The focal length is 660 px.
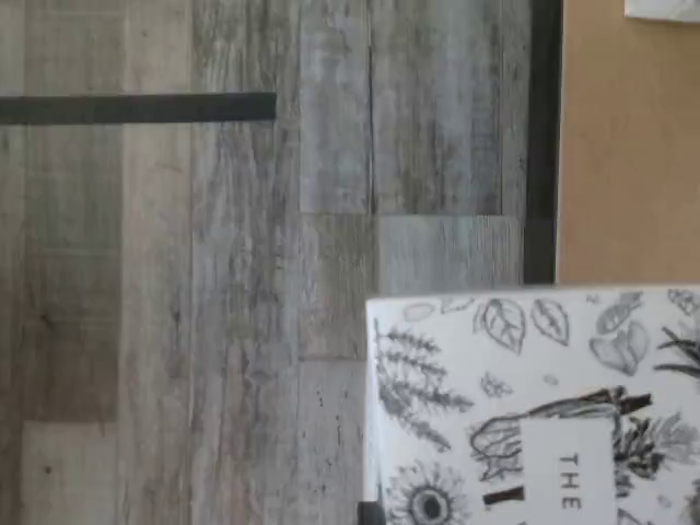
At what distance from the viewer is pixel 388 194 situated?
1.444 feet

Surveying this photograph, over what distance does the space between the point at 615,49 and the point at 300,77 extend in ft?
0.641

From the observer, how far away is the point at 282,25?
0.441 m

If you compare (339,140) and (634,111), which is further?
(339,140)

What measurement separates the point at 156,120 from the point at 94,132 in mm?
42

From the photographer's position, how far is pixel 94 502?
1.446ft

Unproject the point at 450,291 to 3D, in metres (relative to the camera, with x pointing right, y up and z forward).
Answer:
(0.061, -0.011, 0.441)

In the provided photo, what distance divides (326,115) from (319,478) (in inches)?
9.51

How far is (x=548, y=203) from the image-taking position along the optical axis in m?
0.435

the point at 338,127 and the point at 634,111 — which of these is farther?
the point at 338,127

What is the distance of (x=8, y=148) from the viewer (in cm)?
44.4

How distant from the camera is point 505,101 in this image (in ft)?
1.443

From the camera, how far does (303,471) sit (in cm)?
44.0

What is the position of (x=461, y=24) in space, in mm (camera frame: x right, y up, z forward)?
(67, 166, 440)

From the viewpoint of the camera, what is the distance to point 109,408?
44.2 cm

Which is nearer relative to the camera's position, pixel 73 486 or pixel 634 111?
pixel 634 111

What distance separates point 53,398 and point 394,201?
26.2 cm

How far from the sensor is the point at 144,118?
443 mm

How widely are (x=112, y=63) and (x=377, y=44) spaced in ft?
0.583

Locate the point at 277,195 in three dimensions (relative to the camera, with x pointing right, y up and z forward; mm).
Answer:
(-55, 53, 440)

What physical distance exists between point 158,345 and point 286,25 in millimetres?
229
